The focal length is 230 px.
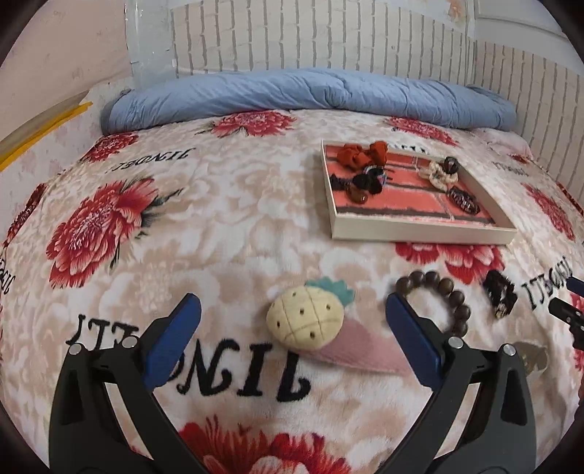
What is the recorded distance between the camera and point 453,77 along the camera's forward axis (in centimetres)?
90.3

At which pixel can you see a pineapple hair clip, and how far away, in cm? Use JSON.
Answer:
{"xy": [310, 323], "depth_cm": 15.0}

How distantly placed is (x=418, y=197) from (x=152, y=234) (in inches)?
15.97

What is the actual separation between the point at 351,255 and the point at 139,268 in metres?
0.25

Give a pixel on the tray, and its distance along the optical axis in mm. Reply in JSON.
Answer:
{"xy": [420, 232], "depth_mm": 240}

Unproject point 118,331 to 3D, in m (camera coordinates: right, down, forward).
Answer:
(-0.175, 0.100, 0.161)

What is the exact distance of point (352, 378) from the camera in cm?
14.9

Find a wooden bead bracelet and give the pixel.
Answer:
(436, 299)

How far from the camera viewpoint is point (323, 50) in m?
0.88

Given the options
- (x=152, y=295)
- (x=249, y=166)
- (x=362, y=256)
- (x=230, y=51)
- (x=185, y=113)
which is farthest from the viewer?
(x=230, y=51)

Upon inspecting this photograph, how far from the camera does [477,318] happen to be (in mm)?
172

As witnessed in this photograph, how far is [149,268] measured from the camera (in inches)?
8.70

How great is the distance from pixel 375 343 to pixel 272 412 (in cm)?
9.7

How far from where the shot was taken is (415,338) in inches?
2.95

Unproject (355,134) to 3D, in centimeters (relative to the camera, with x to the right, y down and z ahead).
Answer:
(16.5, -25.3, 53.2)

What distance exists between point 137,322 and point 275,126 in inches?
22.47

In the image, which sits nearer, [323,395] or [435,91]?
[323,395]

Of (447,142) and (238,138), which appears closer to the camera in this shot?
(238,138)

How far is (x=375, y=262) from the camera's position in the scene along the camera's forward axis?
238mm

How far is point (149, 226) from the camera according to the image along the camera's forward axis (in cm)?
27.1
